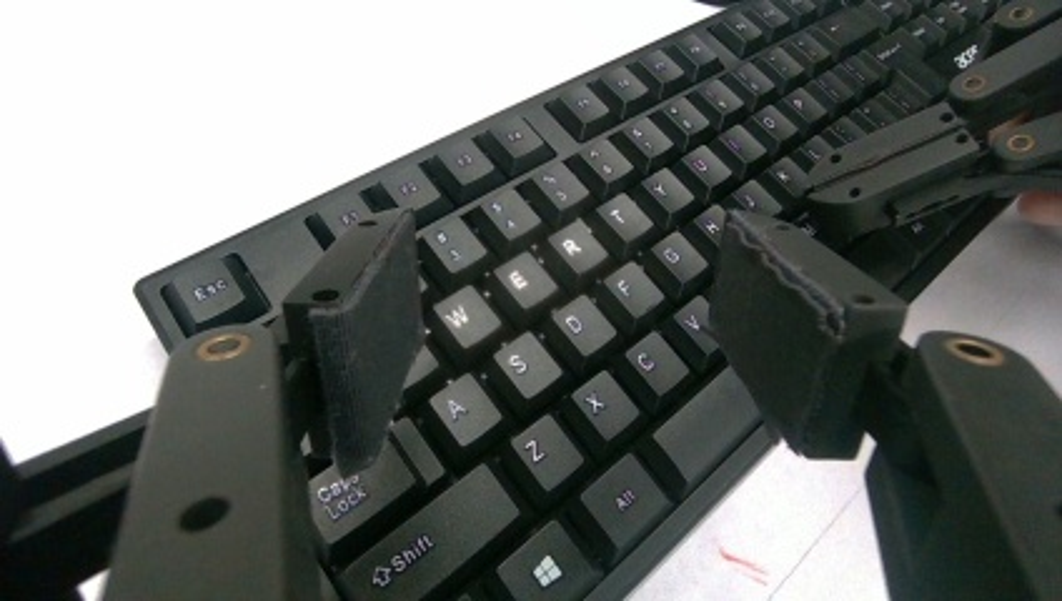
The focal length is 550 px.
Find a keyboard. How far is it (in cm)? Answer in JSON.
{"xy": [579, 434], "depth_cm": 13.3}
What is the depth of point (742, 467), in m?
0.139
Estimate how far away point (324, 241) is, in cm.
14.4
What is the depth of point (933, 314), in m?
0.190
